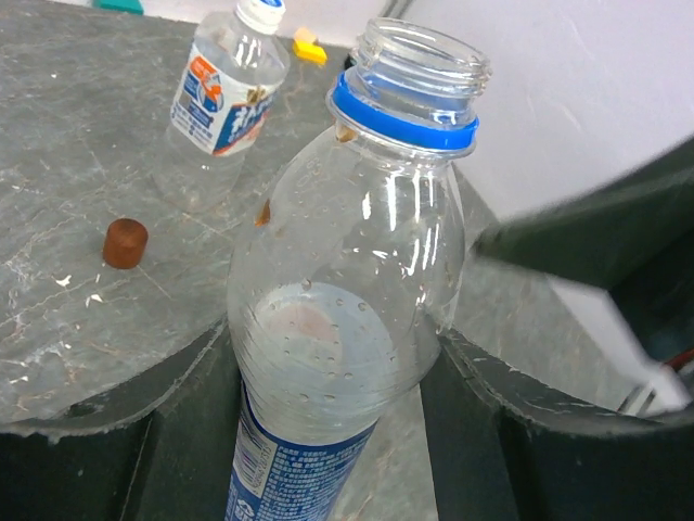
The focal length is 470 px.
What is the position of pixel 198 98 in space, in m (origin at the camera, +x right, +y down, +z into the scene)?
(-0.110, -0.120, 0.345)

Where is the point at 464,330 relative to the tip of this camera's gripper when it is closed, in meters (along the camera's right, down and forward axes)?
(0.137, 0.060, 0.383)

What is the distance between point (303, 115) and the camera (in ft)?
2.039

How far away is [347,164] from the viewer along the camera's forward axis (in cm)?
9.2

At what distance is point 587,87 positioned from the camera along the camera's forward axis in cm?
64.4

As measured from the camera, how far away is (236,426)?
12.5 centimetres

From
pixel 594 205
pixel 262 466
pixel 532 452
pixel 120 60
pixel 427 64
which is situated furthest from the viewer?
pixel 120 60

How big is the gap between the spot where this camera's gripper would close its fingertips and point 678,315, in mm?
133

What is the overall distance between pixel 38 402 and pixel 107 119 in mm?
277

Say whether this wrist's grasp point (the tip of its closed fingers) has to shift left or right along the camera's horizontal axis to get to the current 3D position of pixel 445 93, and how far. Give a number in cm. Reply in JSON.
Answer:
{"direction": "right", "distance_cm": 2.2}

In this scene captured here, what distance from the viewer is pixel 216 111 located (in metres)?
0.346

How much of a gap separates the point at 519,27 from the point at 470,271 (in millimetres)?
381

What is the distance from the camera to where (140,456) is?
0.208ft

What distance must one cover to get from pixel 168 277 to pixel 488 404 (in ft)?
1.132

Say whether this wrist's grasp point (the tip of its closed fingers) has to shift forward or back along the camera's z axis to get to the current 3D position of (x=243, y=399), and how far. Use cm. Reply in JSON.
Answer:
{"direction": "back", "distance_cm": 3.1}

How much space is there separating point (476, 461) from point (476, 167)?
73.9 cm

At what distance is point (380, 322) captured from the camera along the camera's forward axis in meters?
0.096

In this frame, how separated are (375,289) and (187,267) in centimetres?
33.2

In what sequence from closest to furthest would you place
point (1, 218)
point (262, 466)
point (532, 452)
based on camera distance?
point (532, 452), point (262, 466), point (1, 218)

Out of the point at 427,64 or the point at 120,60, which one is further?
the point at 120,60

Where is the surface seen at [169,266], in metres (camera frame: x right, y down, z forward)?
(-0.148, 0.005, 0.387)

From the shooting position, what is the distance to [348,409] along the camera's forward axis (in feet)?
0.343

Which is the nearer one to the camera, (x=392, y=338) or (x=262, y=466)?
(x=392, y=338)

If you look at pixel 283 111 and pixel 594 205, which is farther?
pixel 283 111

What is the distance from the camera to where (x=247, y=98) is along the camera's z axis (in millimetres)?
342

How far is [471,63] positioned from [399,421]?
1.229 ft

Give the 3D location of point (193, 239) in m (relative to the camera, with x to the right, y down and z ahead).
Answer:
(-0.137, -0.019, 0.415)
